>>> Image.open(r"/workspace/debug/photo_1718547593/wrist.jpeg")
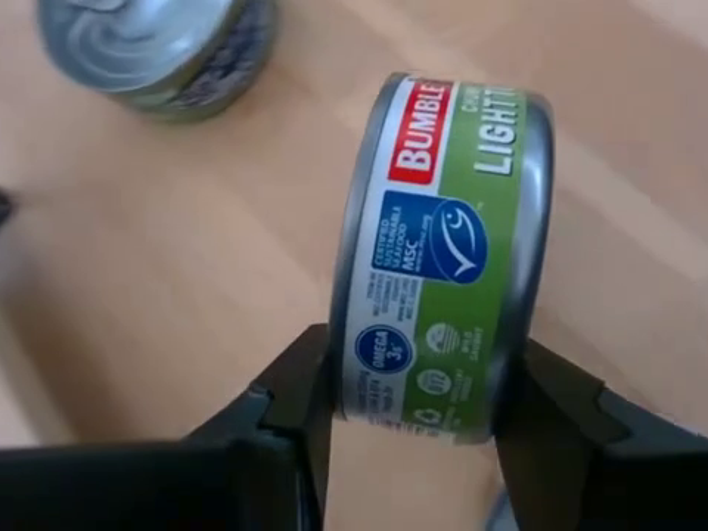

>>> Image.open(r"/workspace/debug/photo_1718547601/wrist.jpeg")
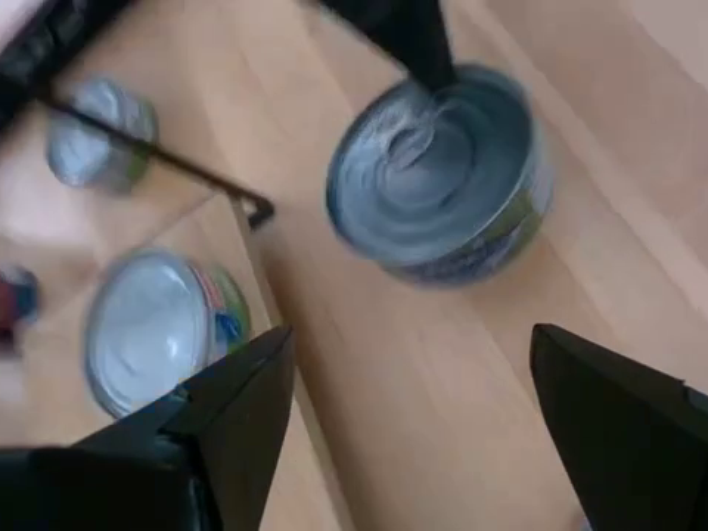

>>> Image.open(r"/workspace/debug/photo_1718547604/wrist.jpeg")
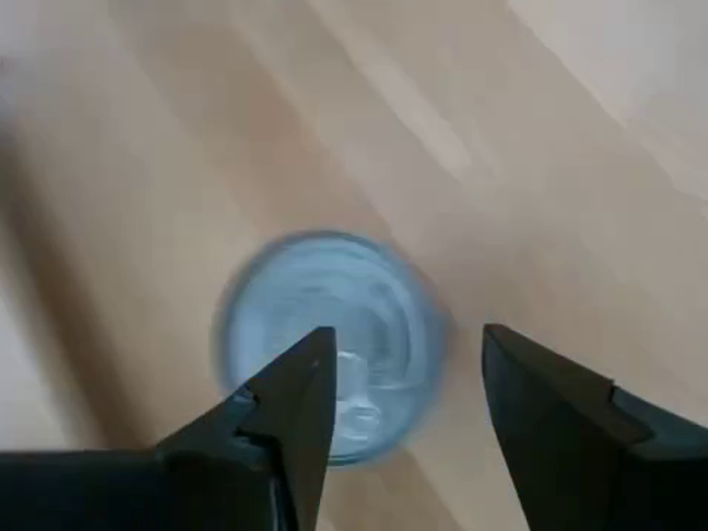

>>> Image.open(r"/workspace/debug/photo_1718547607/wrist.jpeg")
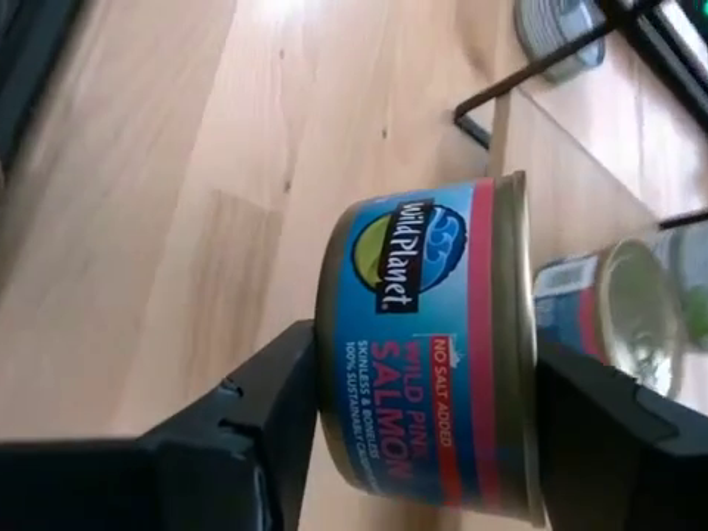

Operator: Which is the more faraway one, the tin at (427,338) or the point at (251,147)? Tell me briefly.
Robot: The point at (251,147).
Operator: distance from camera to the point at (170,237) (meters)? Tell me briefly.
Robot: That's 0.192 meters.
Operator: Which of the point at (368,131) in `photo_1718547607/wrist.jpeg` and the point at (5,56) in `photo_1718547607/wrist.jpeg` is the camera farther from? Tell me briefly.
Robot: The point at (368,131) in `photo_1718547607/wrist.jpeg` is more distant.
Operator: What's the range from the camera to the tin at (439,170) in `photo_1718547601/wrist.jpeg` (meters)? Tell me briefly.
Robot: Somewhere near 0.180 meters.
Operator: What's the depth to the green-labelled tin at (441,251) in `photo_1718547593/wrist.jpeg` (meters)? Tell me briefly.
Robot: About 0.082 meters.
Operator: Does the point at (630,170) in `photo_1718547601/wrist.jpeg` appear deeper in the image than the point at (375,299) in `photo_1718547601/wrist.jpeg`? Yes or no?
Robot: No
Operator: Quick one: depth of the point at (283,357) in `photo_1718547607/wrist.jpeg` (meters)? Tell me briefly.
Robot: It's about 0.086 meters away.
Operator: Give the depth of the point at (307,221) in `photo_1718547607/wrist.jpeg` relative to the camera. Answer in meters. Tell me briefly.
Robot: Its depth is about 0.232 meters.
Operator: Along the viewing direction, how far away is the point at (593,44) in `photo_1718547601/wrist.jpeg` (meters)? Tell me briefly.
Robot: About 0.246 meters from the camera.
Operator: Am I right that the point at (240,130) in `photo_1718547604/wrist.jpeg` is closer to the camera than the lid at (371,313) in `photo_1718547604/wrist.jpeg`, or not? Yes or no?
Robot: No
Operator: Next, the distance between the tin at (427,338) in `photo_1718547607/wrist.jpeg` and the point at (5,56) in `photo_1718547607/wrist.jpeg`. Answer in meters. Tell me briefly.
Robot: The distance is about 0.174 meters.
